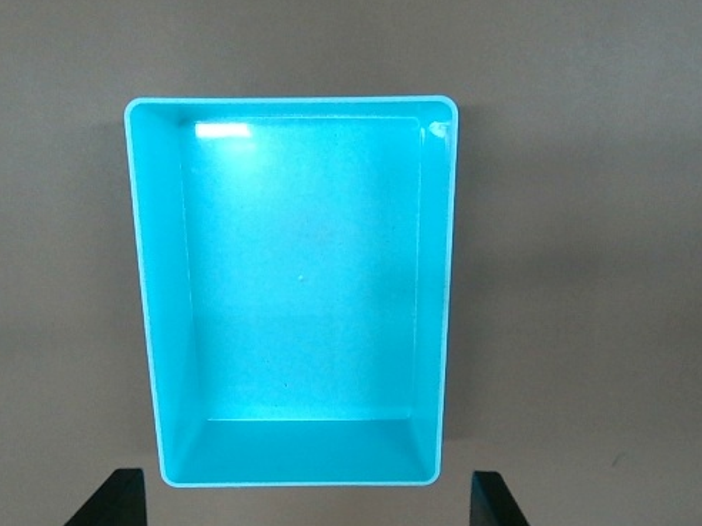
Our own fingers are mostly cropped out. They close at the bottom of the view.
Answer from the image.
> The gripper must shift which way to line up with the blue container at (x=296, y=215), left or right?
left
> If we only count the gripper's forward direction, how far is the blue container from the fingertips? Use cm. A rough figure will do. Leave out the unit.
37
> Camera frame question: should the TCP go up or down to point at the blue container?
up
